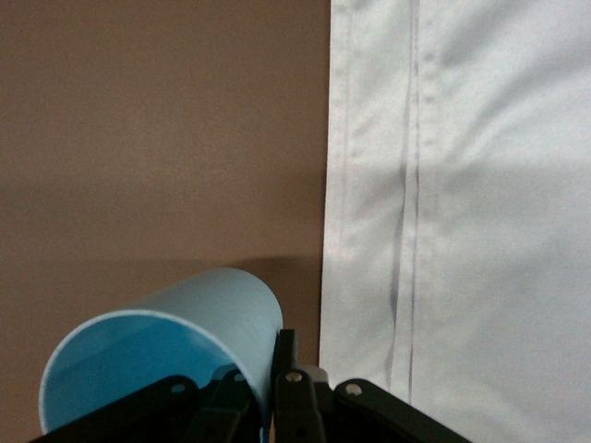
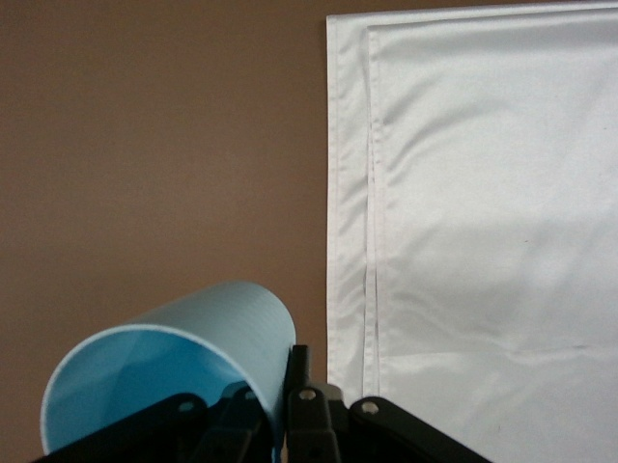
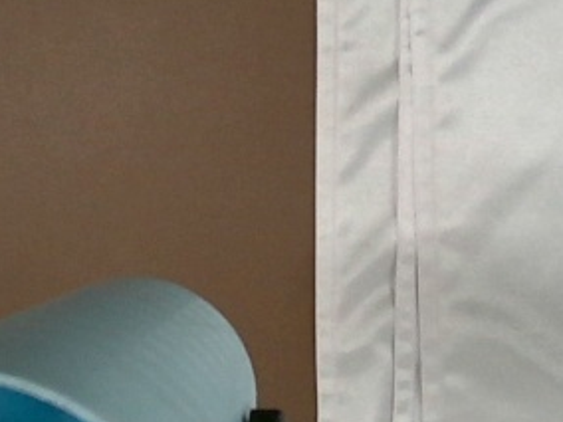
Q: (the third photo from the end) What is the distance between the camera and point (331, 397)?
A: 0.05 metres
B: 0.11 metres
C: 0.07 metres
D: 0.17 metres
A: B
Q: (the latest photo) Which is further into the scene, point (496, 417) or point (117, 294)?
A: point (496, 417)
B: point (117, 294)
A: A
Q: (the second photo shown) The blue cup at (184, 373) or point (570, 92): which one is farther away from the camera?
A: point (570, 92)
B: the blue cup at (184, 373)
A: A
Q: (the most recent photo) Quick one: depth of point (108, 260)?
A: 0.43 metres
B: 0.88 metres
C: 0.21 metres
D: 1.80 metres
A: A
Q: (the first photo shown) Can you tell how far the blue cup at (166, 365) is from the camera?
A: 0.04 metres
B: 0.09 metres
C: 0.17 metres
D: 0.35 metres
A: C
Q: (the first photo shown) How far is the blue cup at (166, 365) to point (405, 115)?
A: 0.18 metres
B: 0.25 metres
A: A
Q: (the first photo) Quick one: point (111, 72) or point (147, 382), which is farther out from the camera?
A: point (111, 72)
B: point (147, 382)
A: A
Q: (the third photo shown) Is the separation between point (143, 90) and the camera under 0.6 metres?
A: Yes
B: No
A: A
